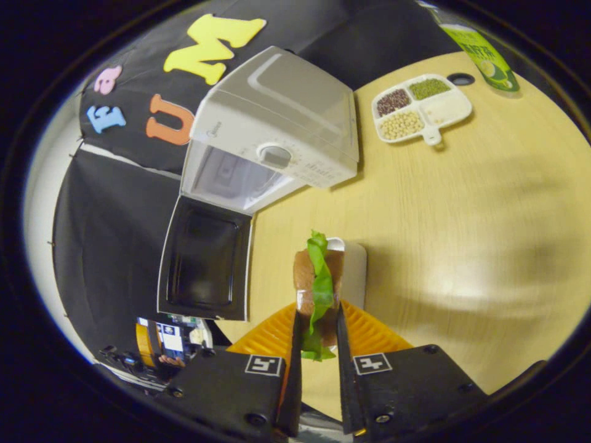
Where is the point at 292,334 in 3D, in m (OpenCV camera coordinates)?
(-0.003, 0.072, 0.095)

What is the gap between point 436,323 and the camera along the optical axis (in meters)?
0.129

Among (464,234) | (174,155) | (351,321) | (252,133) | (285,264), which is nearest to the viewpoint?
(351,321)

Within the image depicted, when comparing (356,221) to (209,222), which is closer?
(356,221)

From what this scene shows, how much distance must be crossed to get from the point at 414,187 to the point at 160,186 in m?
1.254

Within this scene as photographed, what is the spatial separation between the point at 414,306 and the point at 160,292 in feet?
1.756

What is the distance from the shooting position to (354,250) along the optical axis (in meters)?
0.217

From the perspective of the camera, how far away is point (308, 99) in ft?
0.813

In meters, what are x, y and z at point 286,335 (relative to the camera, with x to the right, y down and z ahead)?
(-0.006, 0.072, 0.093)

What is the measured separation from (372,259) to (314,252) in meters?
0.130

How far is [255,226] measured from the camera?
1.901 ft

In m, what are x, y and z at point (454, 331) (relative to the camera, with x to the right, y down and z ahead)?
(0.145, 0.116, 0.109)

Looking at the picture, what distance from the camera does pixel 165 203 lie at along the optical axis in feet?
3.561

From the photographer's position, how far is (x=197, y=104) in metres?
0.530

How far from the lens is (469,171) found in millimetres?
141

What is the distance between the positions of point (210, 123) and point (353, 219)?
238mm

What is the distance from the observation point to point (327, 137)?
0.248 meters

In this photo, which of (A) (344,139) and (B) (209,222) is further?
(B) (209,222)

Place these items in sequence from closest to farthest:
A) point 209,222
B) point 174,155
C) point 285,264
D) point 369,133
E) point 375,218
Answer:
point 375,218, point 369,133, point 285,264, point 209,222, point 174,155

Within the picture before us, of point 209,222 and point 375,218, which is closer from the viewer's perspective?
point 375,218

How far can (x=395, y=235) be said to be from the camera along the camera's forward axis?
0.683ft

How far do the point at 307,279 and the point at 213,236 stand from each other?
48.0 cm

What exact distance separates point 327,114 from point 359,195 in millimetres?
154
